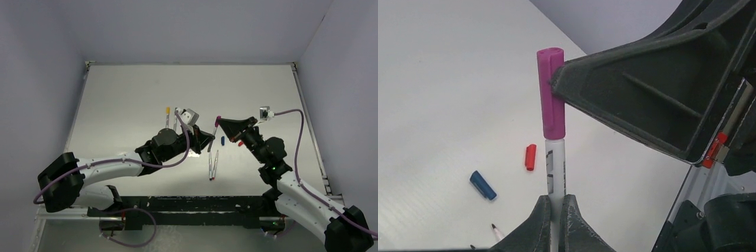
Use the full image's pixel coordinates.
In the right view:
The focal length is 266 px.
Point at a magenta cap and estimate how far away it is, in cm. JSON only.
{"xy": [548, 92], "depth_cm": 12.0}
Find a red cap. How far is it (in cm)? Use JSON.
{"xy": [530, 157], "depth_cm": 38.7}
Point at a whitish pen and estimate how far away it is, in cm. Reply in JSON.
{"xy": [557, 167], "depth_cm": 13.4}
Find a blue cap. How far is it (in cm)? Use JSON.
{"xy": [483, 184], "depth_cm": 33.3}
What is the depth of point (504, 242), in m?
0.084
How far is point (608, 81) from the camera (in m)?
0.124
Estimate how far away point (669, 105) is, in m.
0.137
